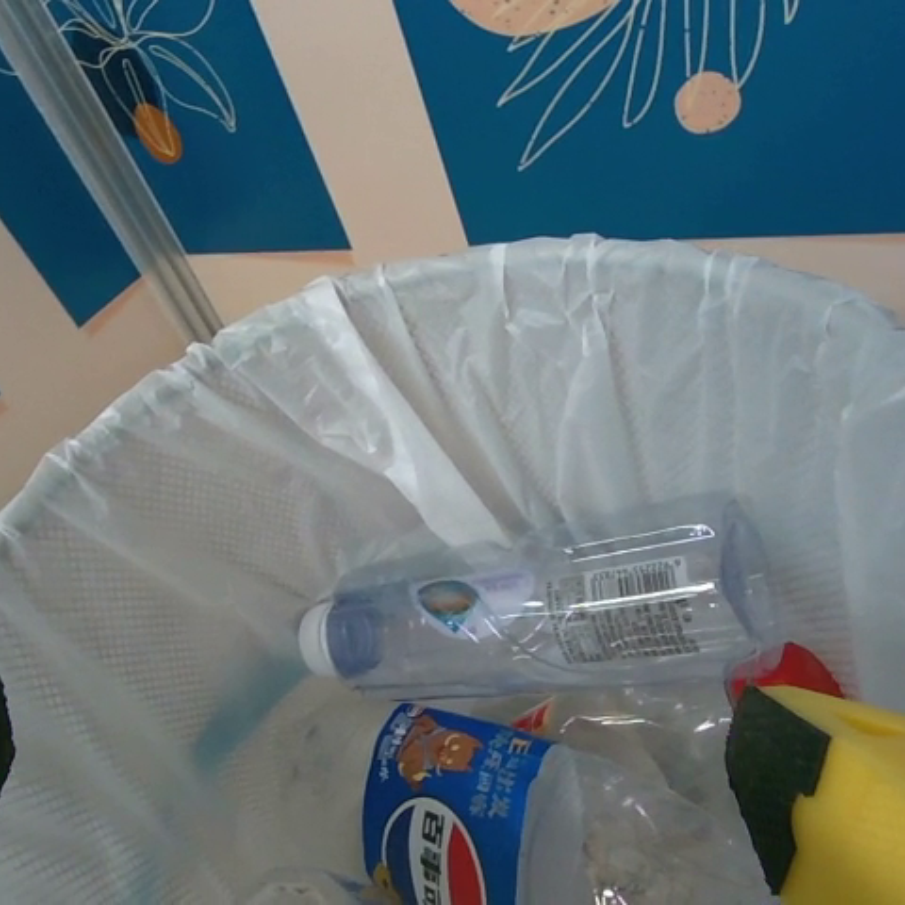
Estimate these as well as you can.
- Is the bin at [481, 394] on the gripper's right or left side?
- Right
- Report the distance the bin lies ahead of the fingertips along the gripper's heading. [cm]
- 16.8 cm
